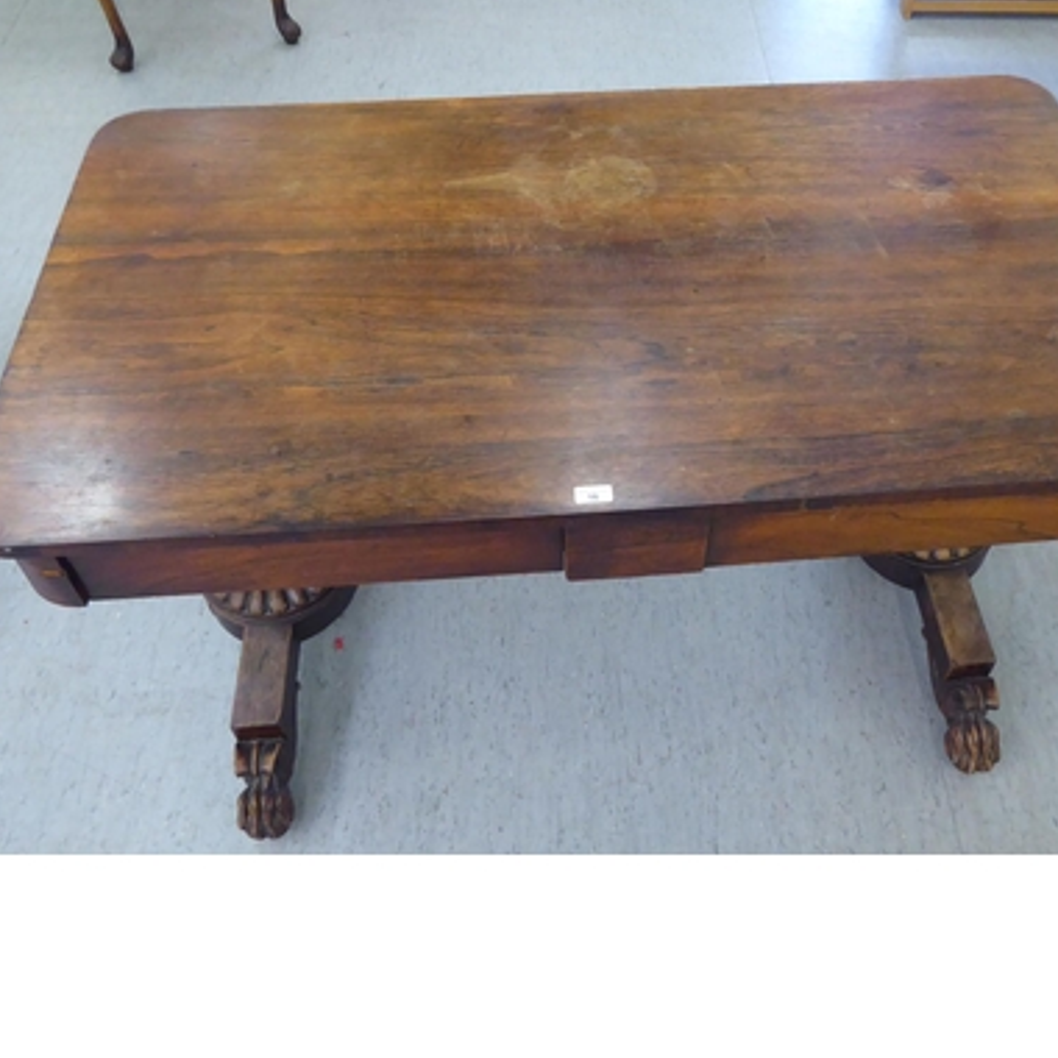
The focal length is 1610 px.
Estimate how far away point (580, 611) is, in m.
2.09
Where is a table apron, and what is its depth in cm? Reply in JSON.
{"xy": [597, 544], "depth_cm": 160.3}
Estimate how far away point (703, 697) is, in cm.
200.7
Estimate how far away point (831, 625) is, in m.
2.08
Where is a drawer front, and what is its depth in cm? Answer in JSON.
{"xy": [936, 524], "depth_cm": 162.4}
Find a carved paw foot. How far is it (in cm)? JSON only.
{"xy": [263, 789], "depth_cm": 186.4}
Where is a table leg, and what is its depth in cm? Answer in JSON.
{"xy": [271, 691], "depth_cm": 190.0}
